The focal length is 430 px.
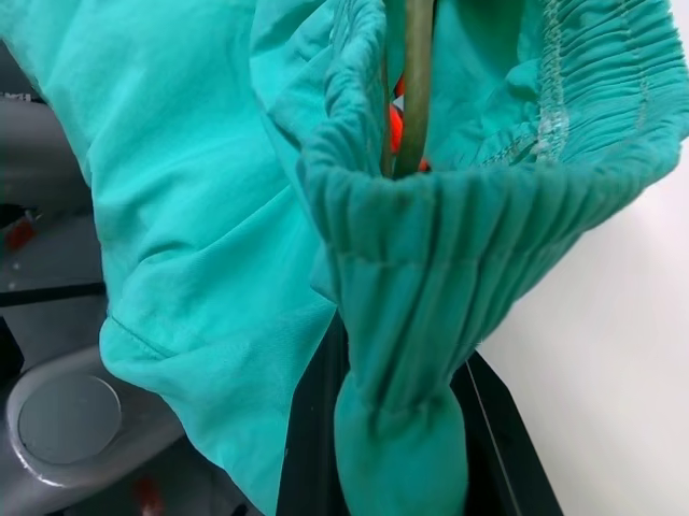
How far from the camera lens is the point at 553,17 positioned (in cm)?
9.6

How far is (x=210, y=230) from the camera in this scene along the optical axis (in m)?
0.120

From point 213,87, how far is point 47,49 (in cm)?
6.7

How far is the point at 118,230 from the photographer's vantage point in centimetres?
13.4

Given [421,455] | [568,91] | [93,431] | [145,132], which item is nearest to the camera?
[421,455]

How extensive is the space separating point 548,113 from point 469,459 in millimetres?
78

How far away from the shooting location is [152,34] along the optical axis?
0.141 metres

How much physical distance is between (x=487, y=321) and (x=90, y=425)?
12.20 inches

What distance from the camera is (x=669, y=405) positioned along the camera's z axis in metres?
0.155

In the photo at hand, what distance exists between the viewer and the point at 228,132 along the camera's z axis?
0.433 ft

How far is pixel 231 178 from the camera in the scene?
4.84 inches

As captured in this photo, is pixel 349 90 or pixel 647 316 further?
pixel 647 316

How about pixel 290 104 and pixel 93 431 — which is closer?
pixel 290 104

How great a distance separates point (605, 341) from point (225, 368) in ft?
0.451

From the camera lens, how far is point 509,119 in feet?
0.357

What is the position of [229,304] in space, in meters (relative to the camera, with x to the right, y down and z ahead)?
(-0.031, 0.012, 0.114)

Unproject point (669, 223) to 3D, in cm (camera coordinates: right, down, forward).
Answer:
(12.7, -1.4, 16.3)

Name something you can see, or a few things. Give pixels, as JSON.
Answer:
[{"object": "waistband", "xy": [401, 355]}]
